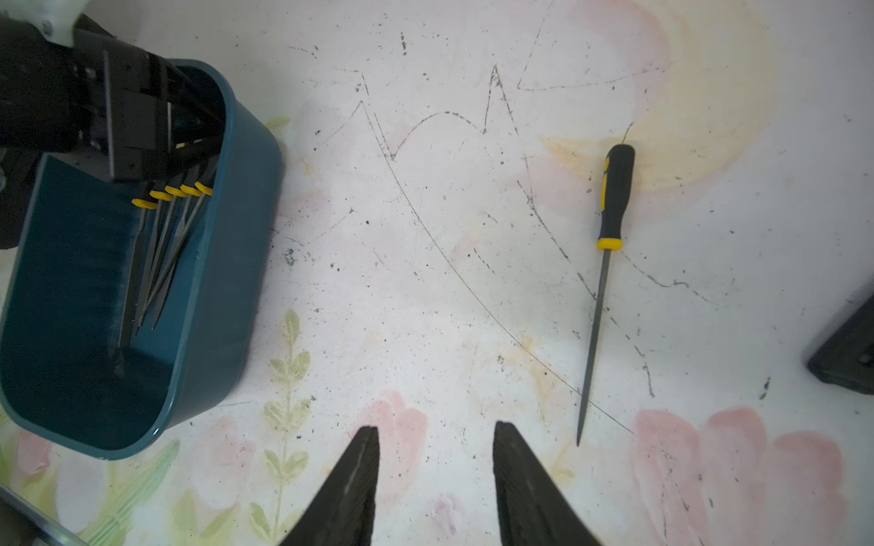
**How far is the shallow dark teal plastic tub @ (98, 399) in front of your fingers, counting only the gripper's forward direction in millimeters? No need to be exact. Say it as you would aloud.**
One hundred two millimetres.

